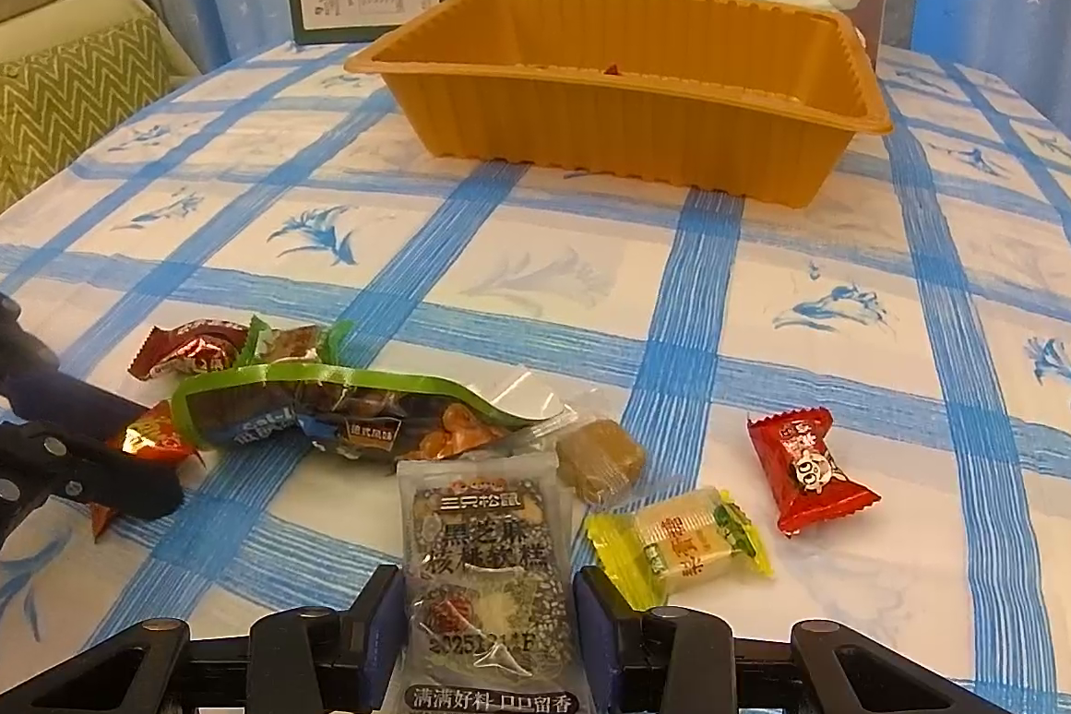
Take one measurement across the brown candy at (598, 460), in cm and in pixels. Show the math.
Actual size ≈ 2.7 cm
Edge pixels: (563, 425), (629, 492)
Size in the image = √((629 − 563)² + (492 − 425)²) = 94 px
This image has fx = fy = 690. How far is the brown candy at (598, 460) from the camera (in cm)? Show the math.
Depth = focal length × actual size / size in the image = 690 × 2.7 / 94 = 19.8 cm
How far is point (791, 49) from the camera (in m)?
0.392
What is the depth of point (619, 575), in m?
0.167
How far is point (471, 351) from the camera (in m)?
0.249
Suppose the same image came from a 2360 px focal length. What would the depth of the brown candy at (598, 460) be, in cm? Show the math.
Depth = focal length × actual size / size in the image = 2360 × 2.7 / 94 = 67.8 cm
